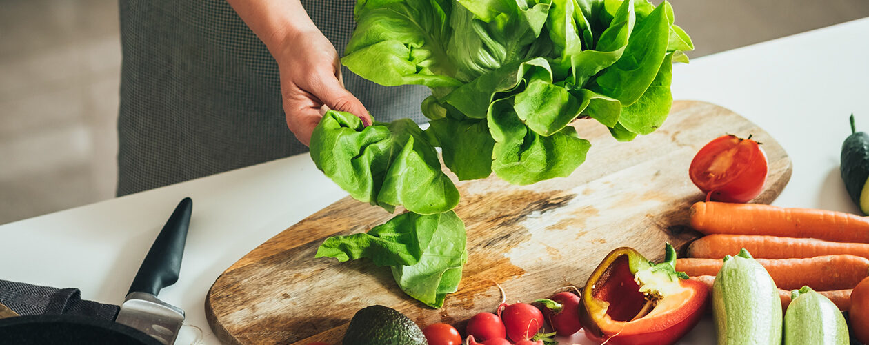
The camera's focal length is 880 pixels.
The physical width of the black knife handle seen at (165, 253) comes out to 2.9 cm.
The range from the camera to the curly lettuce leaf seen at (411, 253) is 78.4 cm.
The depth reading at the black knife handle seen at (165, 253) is 80.1 cm.
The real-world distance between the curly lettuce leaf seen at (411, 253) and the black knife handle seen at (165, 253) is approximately 22.5 cm.
